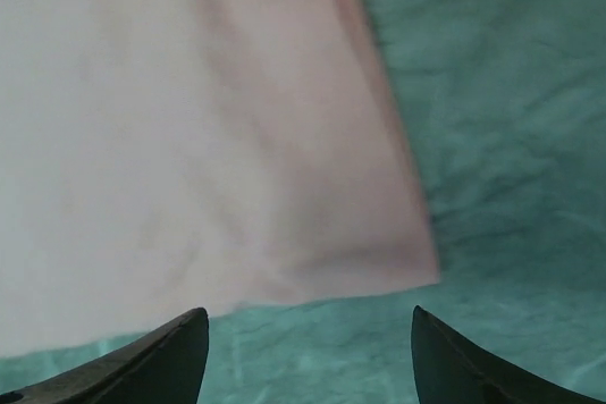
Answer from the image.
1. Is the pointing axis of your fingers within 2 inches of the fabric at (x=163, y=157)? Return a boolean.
False
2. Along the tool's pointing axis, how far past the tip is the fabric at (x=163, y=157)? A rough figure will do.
0.07 meters in the pointing direction.
